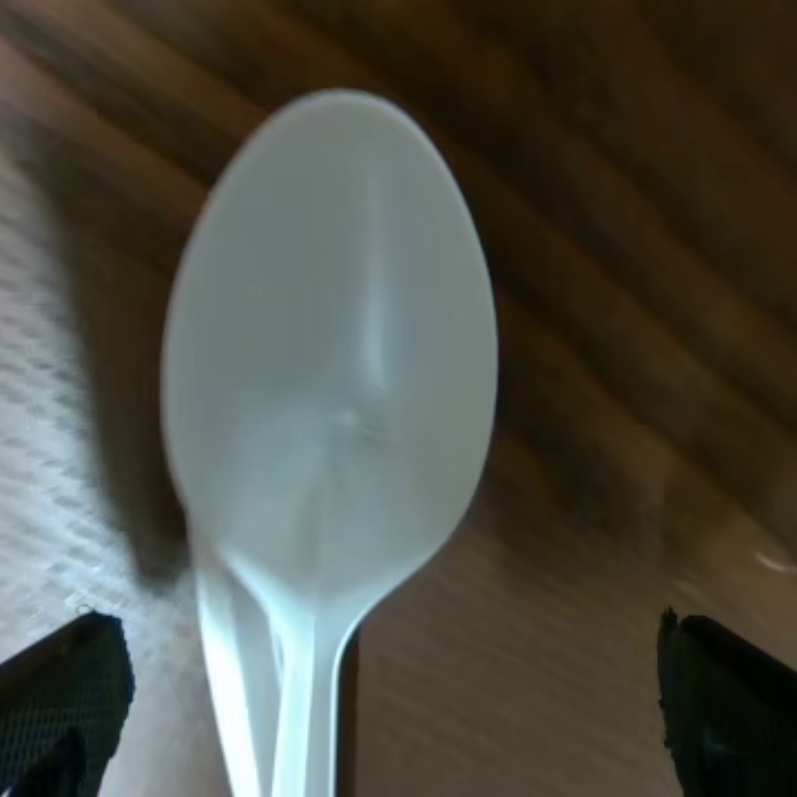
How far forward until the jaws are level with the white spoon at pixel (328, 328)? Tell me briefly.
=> Still 0.3 in.
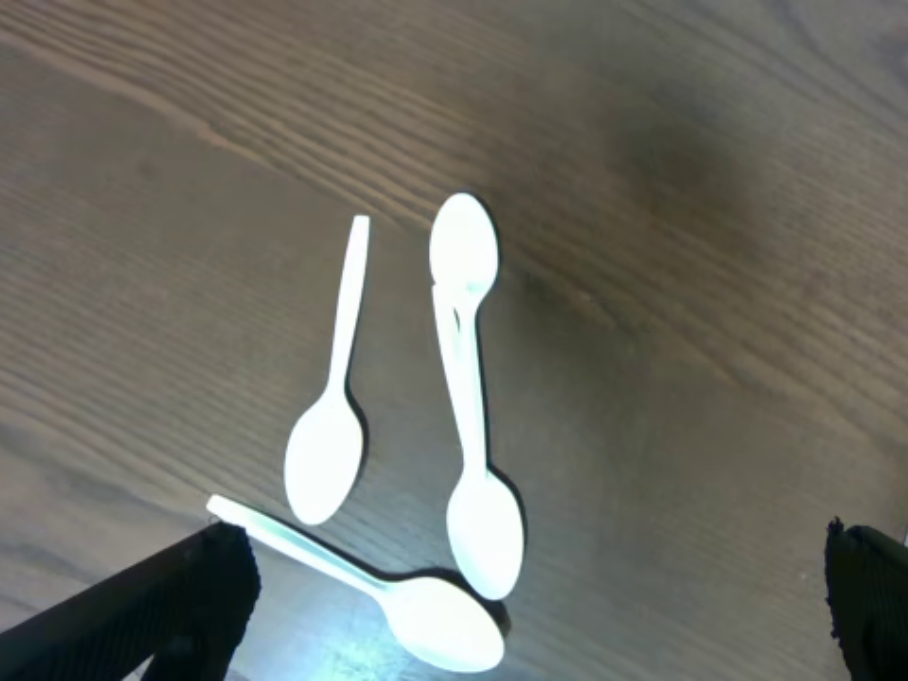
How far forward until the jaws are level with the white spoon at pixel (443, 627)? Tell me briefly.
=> Still 5.7 in.
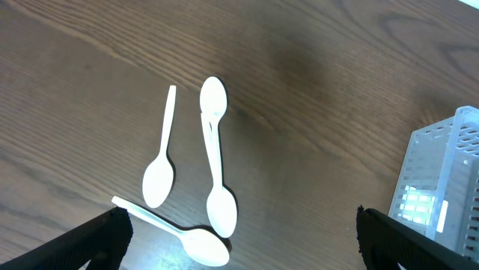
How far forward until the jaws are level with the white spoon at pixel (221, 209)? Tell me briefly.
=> Still 6.9 in.
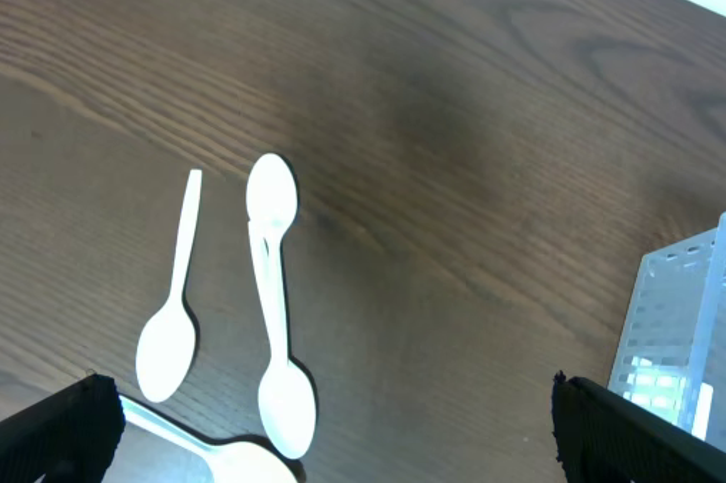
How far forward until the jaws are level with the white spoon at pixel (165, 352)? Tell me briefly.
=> Still 7.3 in.
